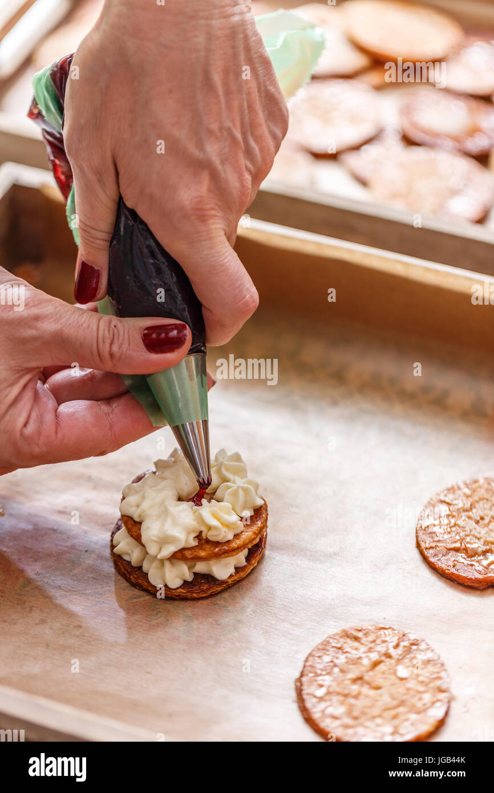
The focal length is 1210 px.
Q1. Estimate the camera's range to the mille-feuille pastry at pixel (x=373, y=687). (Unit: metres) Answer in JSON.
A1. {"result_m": 0.491}

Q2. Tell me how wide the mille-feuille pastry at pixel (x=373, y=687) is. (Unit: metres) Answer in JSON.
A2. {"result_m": 0.062}

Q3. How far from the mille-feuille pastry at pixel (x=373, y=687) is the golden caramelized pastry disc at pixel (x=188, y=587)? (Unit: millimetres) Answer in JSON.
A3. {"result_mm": 91}

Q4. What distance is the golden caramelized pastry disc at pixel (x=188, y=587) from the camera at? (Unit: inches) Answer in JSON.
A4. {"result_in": 20.7}

